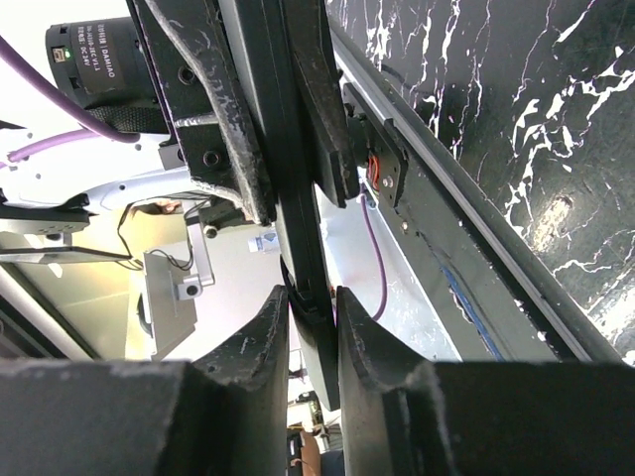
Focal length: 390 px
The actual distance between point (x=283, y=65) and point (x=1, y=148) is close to 35.1 centimeters.
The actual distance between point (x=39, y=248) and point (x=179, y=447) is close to 85.8 centimeters.
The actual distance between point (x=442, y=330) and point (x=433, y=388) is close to 40.8 centimeters.
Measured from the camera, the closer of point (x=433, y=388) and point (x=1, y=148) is point (x=433, y=388).
